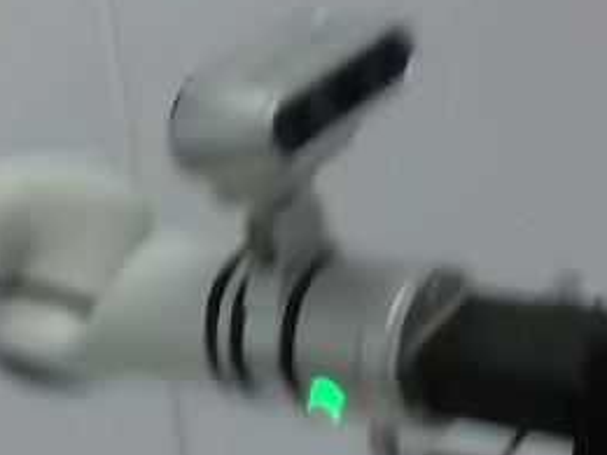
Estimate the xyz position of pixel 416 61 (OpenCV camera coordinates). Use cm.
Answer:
(7.0, -10.3, 87.8)

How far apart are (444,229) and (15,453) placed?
0.973 feet

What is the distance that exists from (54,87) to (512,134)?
287mm

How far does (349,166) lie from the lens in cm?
87.3

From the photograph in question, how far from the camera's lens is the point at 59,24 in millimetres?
831

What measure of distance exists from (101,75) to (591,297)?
1.120 feet

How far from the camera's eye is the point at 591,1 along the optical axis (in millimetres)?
898

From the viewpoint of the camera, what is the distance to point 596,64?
0.903 meters

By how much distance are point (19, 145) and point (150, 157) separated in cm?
7.8

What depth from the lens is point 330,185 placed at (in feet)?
2.860

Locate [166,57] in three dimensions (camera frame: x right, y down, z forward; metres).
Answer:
(-0.082, -0.103, 0.845)

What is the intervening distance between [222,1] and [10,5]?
0.126 metres

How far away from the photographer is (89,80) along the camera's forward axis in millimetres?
836

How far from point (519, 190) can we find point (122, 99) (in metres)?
0.257

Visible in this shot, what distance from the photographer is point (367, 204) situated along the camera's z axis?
878 mm

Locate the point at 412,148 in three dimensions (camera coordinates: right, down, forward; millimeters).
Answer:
(68, -50, 881)

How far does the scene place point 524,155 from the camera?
2.945 ft

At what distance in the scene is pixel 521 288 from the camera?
35.56 inches
